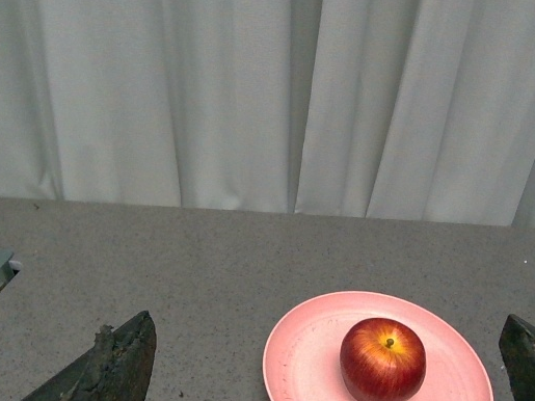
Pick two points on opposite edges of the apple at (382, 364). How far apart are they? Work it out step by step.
Real size: about 7.8 cm
Edge pixels: (340, 364), (426, 364)
Apparent size = 426 - 340 = 86 px
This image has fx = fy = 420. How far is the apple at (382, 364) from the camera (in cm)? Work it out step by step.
Depth = focal length * real size / apparent size = 420 * 7.8 / 86 = 38.1 cm
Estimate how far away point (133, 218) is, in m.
0.685
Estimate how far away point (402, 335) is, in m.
0.386
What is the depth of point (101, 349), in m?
0.081
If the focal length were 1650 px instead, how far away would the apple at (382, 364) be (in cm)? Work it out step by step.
Depth = focal length * real size / apparent size = 1650 * 7.8 / 86 = 149.7 cm
